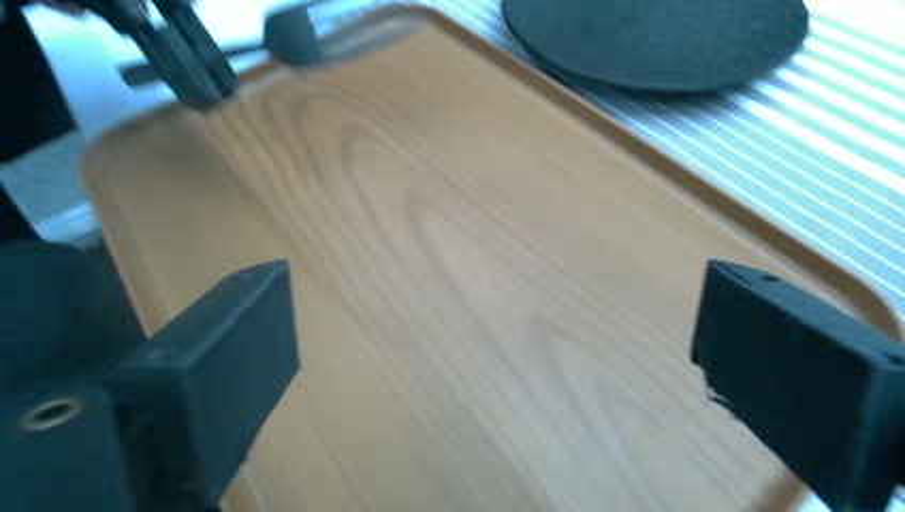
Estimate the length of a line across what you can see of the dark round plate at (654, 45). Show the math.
Real size ~ 17.6 cm
Edges: (524, 45), (799, 45)
Size in pixels = 799 - 524 = 275 px
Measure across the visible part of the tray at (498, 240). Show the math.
Real size ~ 34.7 cm
Edges: (116, 260), (827, 260)
Size in pixels = 827 - 116 = 711 px
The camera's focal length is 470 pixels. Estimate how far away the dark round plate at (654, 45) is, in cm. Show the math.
Depth = focal length * real size / size in pixels = 470 * 17.6 / 275 = 30.1 cm
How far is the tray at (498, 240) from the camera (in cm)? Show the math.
Depth = focal length * real size / size in pixels = 470 * 34.7 / 711 = 22.9 cm
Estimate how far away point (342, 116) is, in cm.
30.2
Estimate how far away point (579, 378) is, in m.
0.198
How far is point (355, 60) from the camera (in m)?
0.337
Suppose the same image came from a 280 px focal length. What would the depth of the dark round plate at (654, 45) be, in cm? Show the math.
Depth = focal length * real size / size in pixels = 280 * 17.6 / 275 = 17.9 cm
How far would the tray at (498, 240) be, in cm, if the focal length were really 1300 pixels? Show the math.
Depth = focal length * real size / size in pixels = 1300 * 34.7 / 711 = 63.4 cm
